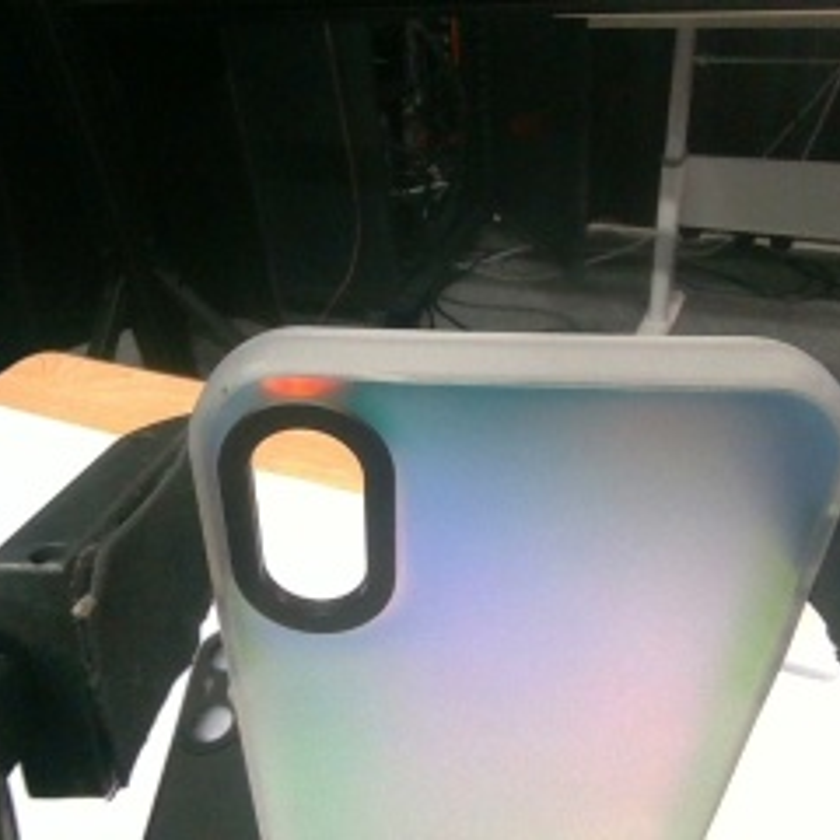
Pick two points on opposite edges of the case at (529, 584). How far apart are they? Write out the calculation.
True span ≈ 6.3 cm
Opposite edges: (215, 584), (810, 584)
Span in pixels = 810 − 215 = 595 px
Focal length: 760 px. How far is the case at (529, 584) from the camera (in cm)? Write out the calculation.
Distance from the camera = focal length × true span / span in pixels = 760 × 6.3 / 595 = 8.0 cm
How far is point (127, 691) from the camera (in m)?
0.073
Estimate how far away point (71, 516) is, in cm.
7.2
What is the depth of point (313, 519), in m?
0.435
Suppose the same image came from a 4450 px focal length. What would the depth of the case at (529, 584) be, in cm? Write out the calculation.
Distance from the camera = focal length × true span / span in pixels = 4450 × 6.3 / 595 = 47.1 cm
